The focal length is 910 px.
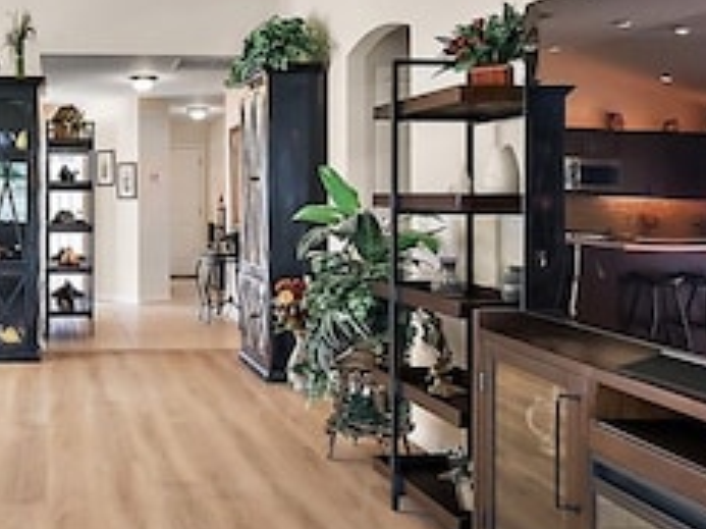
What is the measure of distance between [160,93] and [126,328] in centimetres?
316

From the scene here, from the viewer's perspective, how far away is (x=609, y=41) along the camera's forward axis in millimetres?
2968

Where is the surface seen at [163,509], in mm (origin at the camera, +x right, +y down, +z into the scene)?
(-798, 1016, 3813)

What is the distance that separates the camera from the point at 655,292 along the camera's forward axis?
2.77m

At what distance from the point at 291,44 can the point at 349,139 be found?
0.82m

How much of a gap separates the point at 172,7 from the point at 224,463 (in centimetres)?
401

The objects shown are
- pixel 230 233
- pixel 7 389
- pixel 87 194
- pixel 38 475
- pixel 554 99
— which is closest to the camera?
pixel 554 99

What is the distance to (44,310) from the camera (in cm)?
746

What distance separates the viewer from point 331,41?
20.5 feet

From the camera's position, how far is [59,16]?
22.2 feet

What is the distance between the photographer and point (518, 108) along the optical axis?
12.5 ft

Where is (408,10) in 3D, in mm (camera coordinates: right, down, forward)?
(262, -1349, 4982)

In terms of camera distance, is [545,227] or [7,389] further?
[7,389]

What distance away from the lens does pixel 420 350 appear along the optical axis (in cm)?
489

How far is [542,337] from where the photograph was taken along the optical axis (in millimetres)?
3004

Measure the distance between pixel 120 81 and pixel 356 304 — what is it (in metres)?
5.51

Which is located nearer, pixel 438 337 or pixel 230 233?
pixel 438 337

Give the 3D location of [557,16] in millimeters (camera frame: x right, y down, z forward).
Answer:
(647, -834, 3269)

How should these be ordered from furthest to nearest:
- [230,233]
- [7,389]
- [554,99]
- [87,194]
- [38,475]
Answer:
1. [230,233]
2. [87,194]
3. [7,389]
4. [38,475]
5. [554,99]

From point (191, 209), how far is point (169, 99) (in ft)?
9.20

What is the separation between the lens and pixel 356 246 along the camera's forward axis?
14.6 feet

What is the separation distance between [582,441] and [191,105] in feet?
31.3
